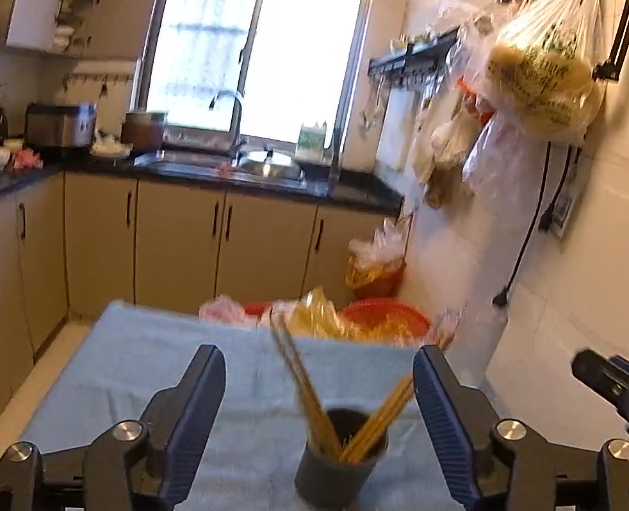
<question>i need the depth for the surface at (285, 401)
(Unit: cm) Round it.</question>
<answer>54</answer>
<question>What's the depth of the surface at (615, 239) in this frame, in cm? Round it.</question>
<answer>53</answer>
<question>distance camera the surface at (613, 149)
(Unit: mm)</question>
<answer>534</answer>
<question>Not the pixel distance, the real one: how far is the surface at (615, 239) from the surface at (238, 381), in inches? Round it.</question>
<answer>26</answer>
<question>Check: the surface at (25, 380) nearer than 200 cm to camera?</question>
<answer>Yes.</answer>
